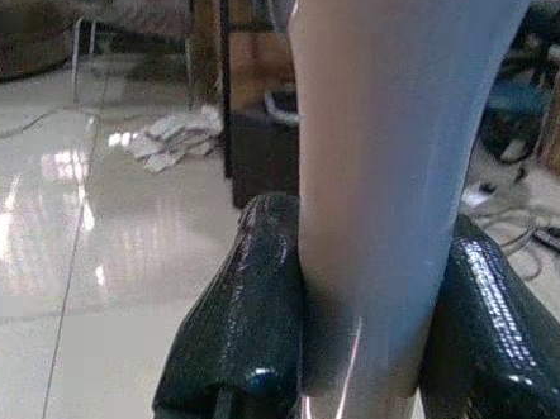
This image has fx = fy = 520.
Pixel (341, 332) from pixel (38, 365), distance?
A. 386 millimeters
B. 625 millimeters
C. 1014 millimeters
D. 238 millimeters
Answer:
C.
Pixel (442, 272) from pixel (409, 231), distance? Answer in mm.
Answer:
14 millimeters
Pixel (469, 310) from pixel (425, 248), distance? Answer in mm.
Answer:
11 millimeters
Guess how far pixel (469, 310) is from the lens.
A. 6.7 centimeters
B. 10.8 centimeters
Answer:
A.
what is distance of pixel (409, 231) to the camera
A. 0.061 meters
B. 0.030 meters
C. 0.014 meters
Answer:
A.
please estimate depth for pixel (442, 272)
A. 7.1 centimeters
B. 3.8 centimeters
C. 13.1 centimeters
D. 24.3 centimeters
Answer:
A.
